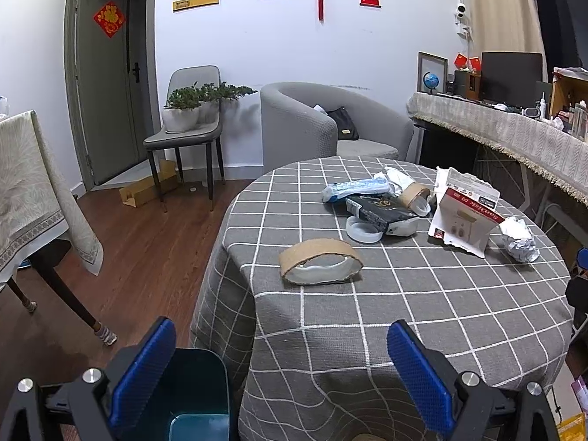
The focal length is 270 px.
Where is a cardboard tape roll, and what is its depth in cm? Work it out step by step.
Location: (292, 260)
Edges: (280, 265), (359, 257)
Apparent size = sqrt((359 - 280)**2 + (265 - 257)**2) = 79 px
Physical size ~ 6.1 cm
Distance from the camera = focal length * physical size / apparent size = 270 * 6.1 / 79 = 20.8 cm
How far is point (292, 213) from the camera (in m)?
0.309
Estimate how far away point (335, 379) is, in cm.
15.9
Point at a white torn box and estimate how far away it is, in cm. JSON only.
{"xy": [465, 218], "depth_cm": 25.5}
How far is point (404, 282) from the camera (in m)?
0.208
